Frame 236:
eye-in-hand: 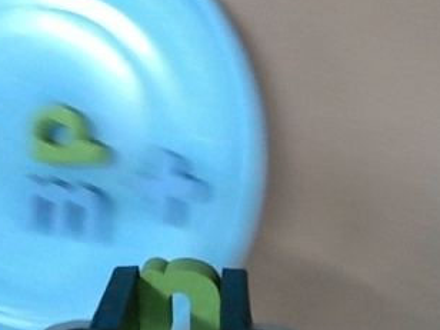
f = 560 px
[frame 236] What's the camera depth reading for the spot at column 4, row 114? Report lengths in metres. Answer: 0.230 m.
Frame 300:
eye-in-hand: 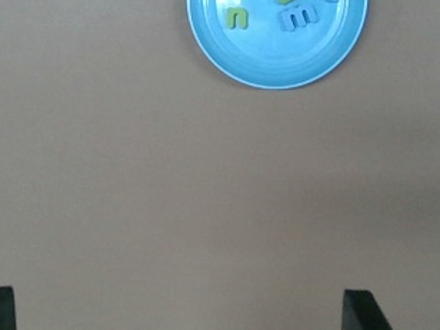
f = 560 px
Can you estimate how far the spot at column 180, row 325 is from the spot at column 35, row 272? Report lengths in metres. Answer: 0.194 m.
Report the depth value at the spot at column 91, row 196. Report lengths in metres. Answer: 0.681 m.
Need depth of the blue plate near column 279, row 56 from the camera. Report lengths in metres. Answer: 0.625 m.
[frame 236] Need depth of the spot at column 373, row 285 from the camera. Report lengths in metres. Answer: 0.233 m.
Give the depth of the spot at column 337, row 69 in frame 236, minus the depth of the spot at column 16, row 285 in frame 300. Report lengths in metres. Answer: -0.491 m.
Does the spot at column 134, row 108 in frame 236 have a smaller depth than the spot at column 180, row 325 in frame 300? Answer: Yes.
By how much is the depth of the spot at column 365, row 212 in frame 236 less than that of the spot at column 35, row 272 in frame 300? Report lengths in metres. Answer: 0.478 m.
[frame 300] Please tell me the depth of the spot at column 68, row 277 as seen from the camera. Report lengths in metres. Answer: 0.706 m.
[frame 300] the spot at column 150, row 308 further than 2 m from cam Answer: No.
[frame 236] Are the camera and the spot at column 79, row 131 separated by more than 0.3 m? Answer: No.
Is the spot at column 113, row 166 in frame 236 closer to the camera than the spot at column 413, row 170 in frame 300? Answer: Yes.
